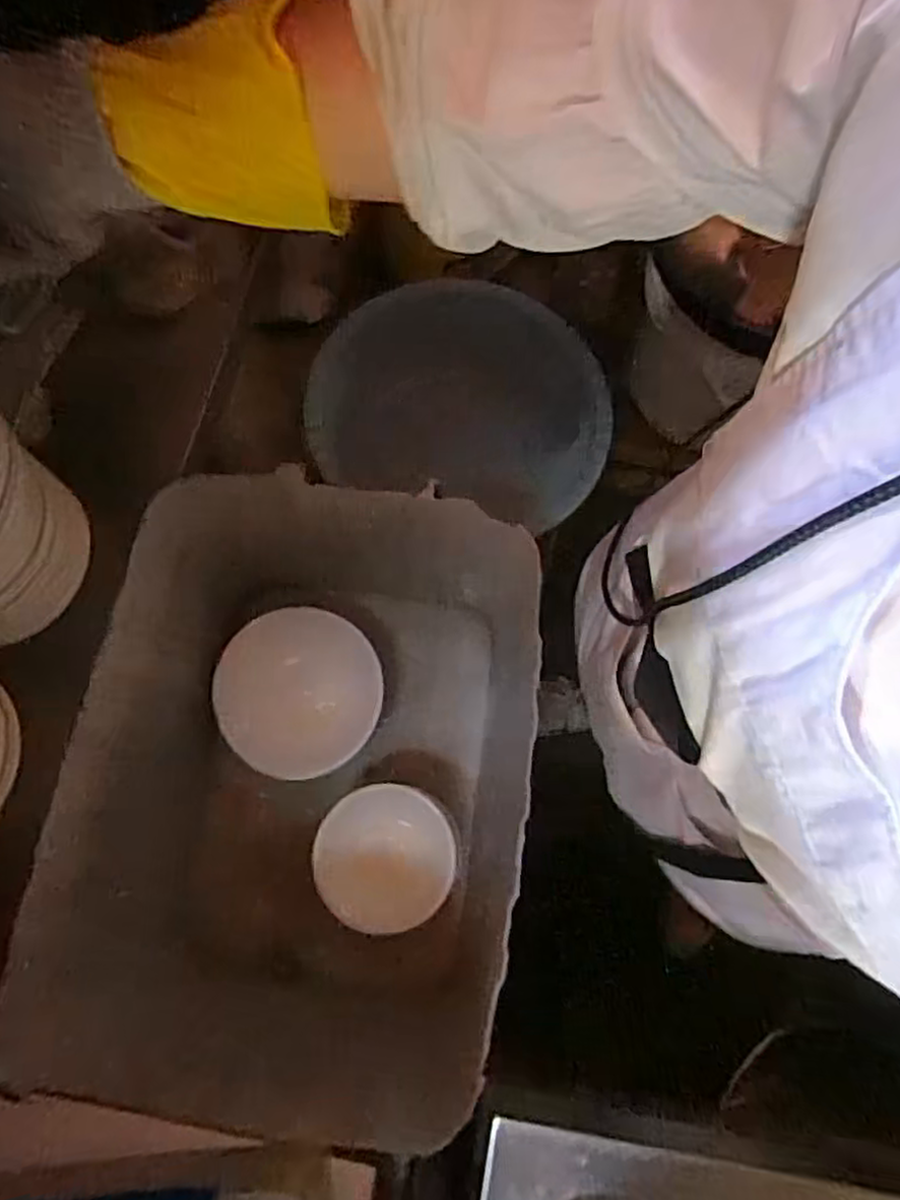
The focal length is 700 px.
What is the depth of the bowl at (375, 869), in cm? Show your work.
Endpoints: (384, 783), (384, 936)
True size ≈ 17.0 cm
Size in the image = 936 - 783 = 153 px
Depth = focal length · true size / size in the image = 700 · 17.0 / 153 = 77.8 cm
